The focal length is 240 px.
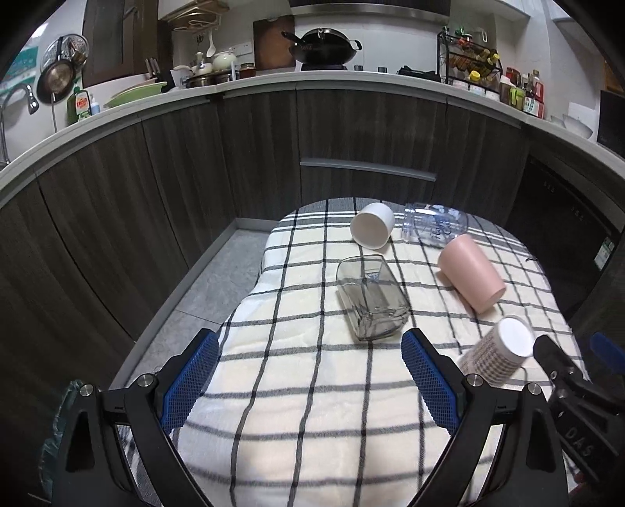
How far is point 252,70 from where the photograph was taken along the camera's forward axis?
42.54 inches

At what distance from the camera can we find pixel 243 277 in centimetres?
107.8

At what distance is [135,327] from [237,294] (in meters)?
0.464

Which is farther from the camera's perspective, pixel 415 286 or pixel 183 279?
pixel 183 279

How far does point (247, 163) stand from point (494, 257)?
1071mm

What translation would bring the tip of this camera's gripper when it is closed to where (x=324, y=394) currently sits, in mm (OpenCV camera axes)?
(16, 101, 92)

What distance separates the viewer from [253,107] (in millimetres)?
862

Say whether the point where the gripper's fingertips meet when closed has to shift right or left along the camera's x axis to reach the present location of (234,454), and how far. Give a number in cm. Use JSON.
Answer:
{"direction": "left", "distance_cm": 7.2}

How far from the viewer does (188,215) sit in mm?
900

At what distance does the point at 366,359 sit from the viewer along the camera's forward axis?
0.829ft

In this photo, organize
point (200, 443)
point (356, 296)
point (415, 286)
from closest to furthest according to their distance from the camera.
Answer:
1. point (200, 443)
2. point (356, 296)
3. point (415, 286)

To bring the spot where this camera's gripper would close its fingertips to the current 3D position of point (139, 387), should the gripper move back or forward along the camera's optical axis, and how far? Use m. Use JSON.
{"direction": "back", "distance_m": 0.072}

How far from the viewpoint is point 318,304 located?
0.316m

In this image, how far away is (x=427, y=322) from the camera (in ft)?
0.939

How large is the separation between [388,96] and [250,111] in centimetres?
58.4

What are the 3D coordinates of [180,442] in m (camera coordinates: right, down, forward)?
(-0.131, 0.180, 0.165)

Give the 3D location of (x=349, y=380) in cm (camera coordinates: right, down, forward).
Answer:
(4.2, 12.5, 23.4)

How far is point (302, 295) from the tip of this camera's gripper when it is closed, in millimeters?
199

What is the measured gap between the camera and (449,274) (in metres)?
0.321

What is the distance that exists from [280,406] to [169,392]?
0.183 meters

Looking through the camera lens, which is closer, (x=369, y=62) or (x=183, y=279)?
(x=183, y=279)

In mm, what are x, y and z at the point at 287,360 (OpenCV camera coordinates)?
(-25, 109, 254)

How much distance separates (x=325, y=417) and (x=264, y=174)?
1.079m

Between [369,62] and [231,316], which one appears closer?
[231,316]

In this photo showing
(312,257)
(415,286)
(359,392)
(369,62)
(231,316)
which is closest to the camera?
(359,392)

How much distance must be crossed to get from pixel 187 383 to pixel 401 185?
1.046m

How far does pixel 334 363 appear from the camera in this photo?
250 mm
